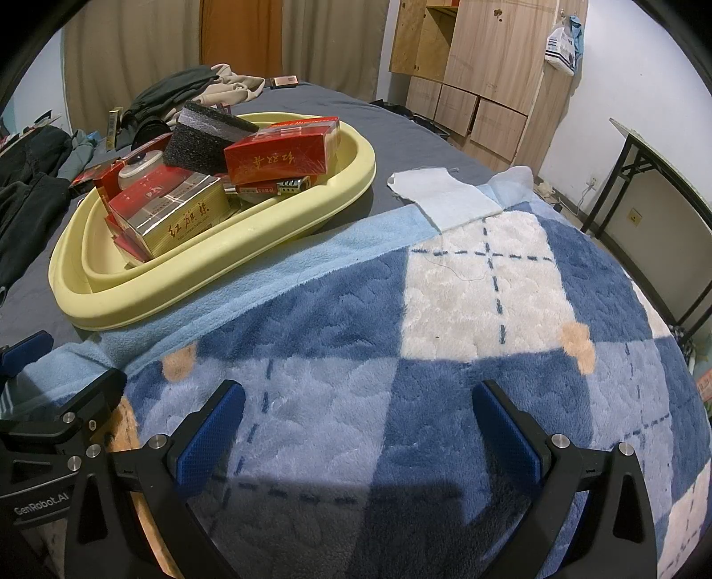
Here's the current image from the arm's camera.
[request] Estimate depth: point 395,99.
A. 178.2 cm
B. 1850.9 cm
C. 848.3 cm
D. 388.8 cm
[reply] A
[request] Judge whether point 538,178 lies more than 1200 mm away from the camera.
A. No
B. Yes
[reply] B
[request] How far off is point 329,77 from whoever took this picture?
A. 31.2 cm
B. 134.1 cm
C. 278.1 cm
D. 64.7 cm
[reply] B
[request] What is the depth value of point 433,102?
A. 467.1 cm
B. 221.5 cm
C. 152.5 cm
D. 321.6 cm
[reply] C
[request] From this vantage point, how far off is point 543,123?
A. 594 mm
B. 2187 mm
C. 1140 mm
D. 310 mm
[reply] C
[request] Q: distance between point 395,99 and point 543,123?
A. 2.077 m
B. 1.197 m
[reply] B
